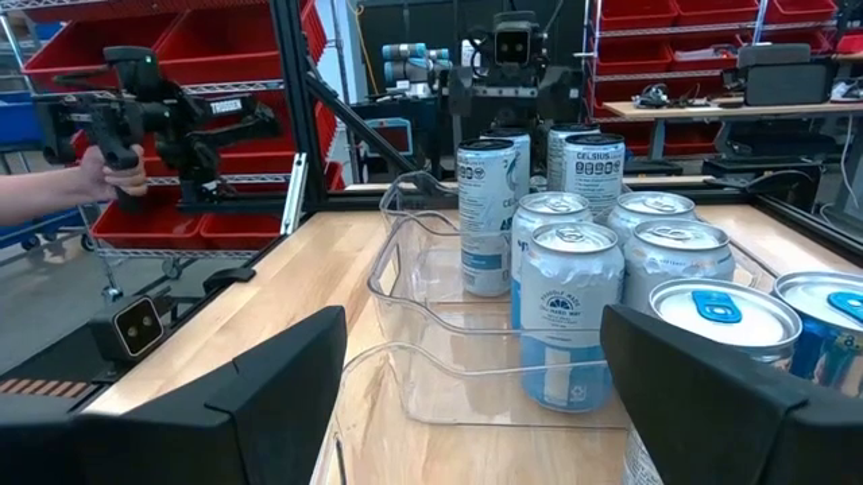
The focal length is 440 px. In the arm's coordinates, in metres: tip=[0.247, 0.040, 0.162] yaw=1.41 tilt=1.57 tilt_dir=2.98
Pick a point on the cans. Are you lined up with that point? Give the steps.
Cans: pixel (573, 310)
Going straight down, the gripper lands: below the picture
Gap right in the picture ≈ 0.068 m
Gap up in the picture ≈ 0.140 m
Picture right, in the arm's axes = (cos(yaw), sin(yaw)) = (cos(1.41), sin(1.41)) = (0.160, 0.987)
Picture up, in the arm's axes = (-sin(yaw), cos(yaw)) = (-0.987, 0.160)
Move = gap right * picture right + gap up * picture up = 0.068 * (0.160, 0.987) + 0.140 * (-0.987, 0.160) = (-0.127, 0.090) m
Goal = tip + move = (0.247, 0.040) + (-0.127, 0.090) = (0.120, 0.130) m
Length of the move = sqrt((-0.127)^2 + 0.090^2) = 0.156 m
Lined up (within 0.02 m)? 0.156 >= 0.02, so no
